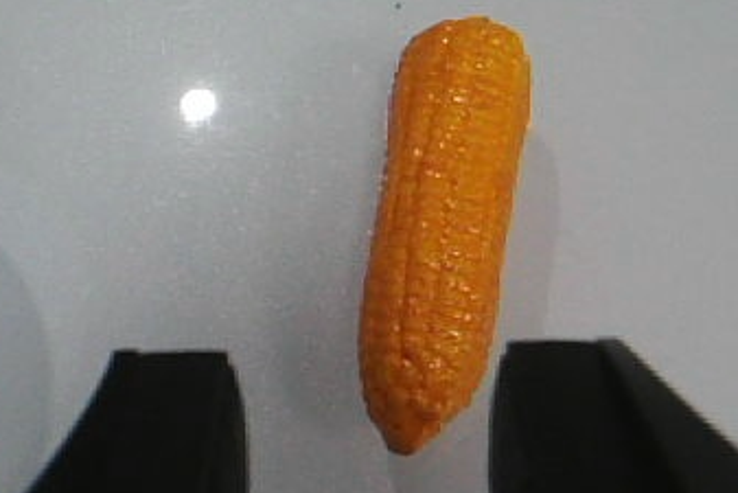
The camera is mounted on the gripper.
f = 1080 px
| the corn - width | 0.037 meters |
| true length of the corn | 0.134 meters |
